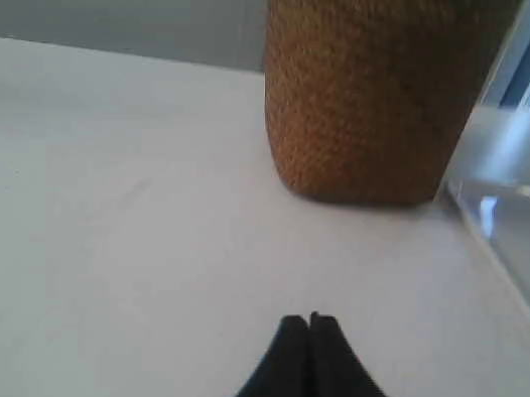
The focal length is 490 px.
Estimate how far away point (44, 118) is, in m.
0.48
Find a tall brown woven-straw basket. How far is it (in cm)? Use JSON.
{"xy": [374, 81], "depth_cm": 38.2}
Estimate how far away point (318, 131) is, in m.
0.42
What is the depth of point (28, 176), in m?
0.39
